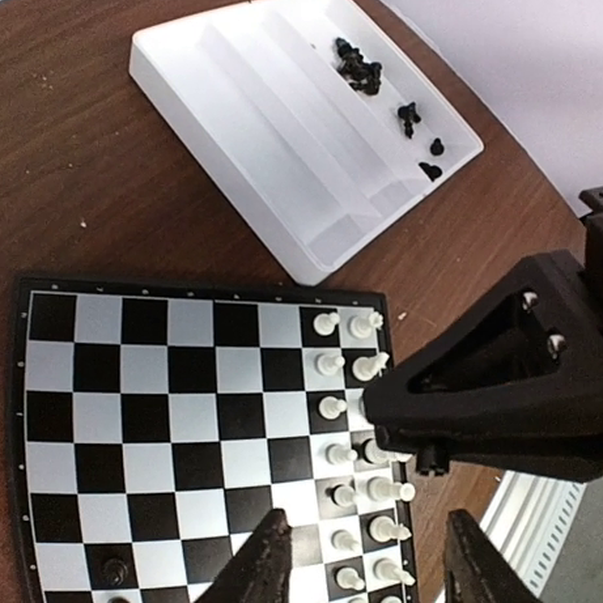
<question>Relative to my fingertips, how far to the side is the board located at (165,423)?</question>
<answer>128 mm left</answer>
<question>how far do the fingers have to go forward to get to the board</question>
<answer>approximately 134 mm</answer>
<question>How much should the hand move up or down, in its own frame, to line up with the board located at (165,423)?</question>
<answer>87 mm down</answer>
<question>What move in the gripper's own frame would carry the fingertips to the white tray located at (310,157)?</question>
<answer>53 mm left, 48 mm up, 339 mm forward</answer>
